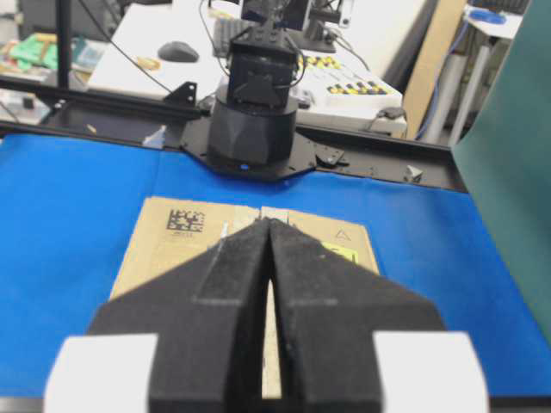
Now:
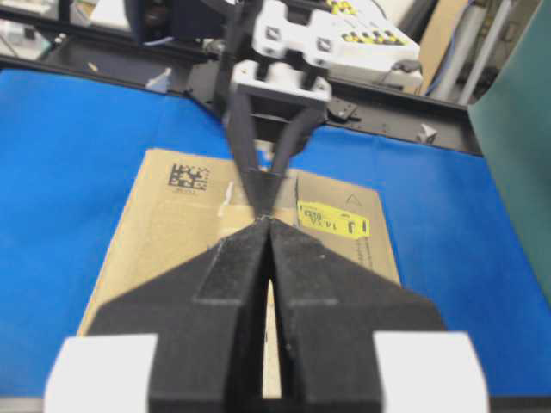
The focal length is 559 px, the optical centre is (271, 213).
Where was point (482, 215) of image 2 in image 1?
[470, 247]
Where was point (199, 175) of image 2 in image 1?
[195, 218]
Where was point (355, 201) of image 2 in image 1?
[344, 236]
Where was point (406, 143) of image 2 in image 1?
[393, 183]
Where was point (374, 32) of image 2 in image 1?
[357, 83]
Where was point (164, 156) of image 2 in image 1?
[161, 203]
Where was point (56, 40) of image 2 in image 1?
[56, 105]
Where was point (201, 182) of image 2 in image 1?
[198, 225]
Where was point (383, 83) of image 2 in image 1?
[369, 130]
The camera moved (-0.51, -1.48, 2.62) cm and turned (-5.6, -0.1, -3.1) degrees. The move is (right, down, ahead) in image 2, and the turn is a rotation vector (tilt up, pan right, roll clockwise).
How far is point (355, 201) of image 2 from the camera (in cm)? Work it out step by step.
Same point in image 1: (344, 236)
Lens distortion: small
With the camera's turn undone = (344, 236) rotated by (5.6, 0.1, 3.1) degrees = (345, 185)
Shift in y = 185 − 201 = -16 px
Pixels from centre = 185 − 213 = -28 px
Depth = (focal length × move down − pixels from centre × move ahead) ÷ shift = (559 × (-1.48) − (-28) × 2.62) ÷ (-16) = (-827.32 − (-73.36)) ÷ (-16) = -753.96 ÷ (-16) = 47.1 cm
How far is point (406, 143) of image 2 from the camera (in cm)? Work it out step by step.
Same point in image 1: (393, 183)
Lens distortion: small
With the camera's turn undone = (393, 183) rotated by (5.6, 0.1, 3.1) degrees = (398, 135)
Shift in x = 398 − 406 = -8 px, too small to triangulate
Depth by eye ≈ 80.2 cm
